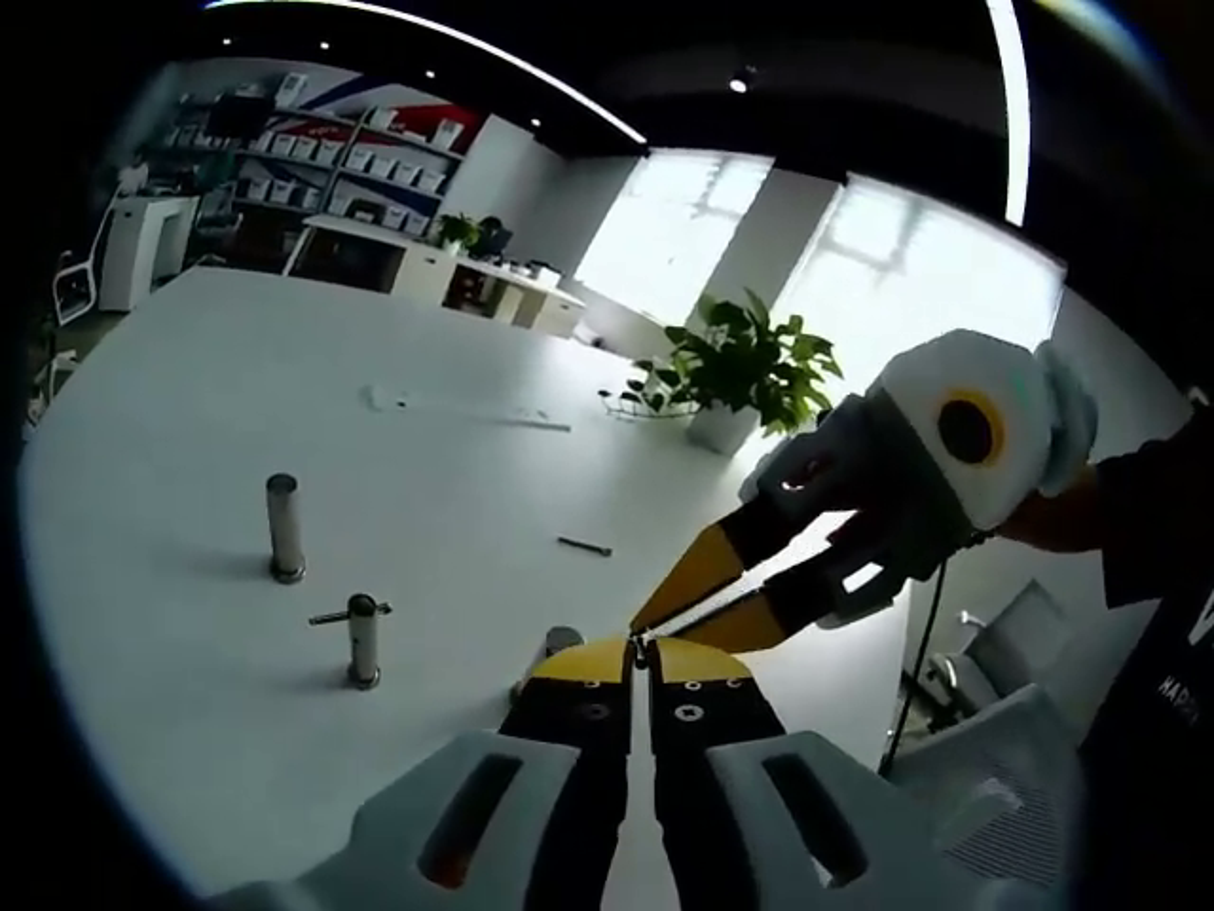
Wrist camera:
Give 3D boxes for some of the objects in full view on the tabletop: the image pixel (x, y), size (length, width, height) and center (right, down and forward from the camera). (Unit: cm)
- metal cylinder: [363, 672], [1.6, 1.1, 6.4], [-11.7, 9.0, 14.8] cm

